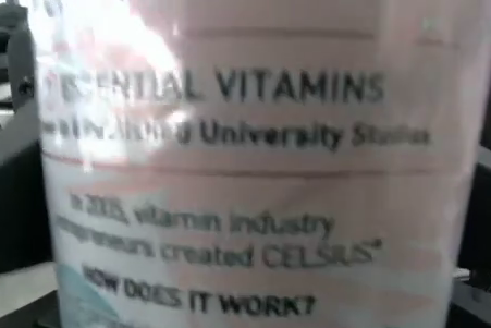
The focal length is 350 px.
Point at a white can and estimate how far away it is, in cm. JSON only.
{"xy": [261, 123], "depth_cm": 3.9}
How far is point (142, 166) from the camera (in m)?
0.042
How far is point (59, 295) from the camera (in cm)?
5.6
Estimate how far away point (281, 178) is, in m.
0.040
